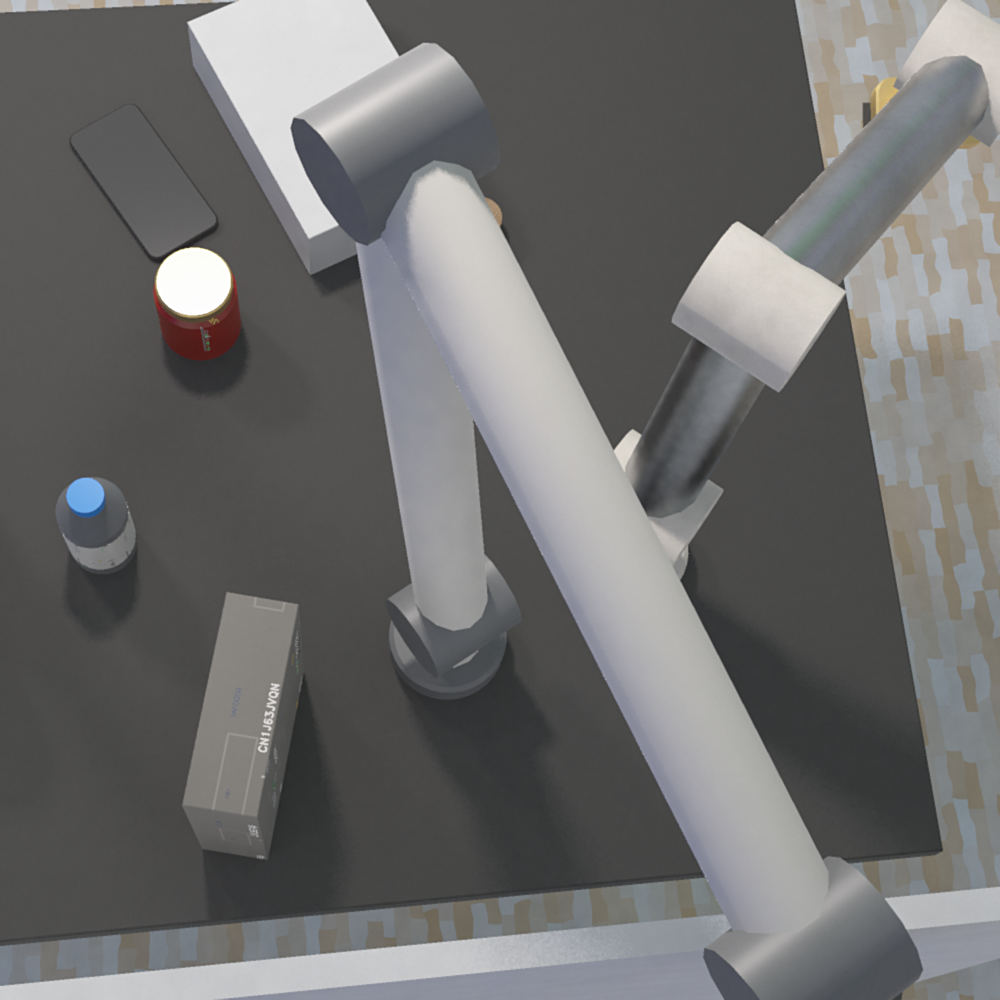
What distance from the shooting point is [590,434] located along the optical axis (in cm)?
100.9

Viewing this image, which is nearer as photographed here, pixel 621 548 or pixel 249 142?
pixel 621 548

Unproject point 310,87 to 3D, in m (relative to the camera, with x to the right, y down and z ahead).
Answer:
(-0.173, -0.378, 1.774)

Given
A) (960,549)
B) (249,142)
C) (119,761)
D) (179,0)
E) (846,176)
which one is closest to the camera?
(846,176)

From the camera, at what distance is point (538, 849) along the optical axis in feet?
5.404

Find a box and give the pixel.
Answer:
(245, 726)

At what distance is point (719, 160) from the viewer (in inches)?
73.64

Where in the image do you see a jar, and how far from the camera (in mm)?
(197, 304), 1676 mm

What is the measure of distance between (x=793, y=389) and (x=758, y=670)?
0.892 ft

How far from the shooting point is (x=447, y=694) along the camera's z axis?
1.659 m

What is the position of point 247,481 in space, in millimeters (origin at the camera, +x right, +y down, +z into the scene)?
(-225, -17, 1731)

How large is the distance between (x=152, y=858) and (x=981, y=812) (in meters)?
1.381

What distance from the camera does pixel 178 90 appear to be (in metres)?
1.849

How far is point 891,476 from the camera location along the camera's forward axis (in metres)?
2.767

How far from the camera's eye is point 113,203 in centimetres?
179.8

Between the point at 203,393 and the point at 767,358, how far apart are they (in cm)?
63.3

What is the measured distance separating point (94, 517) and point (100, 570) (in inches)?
4.05

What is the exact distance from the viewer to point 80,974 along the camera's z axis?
246.4cm

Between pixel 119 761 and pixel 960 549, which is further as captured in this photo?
pixel 960 549
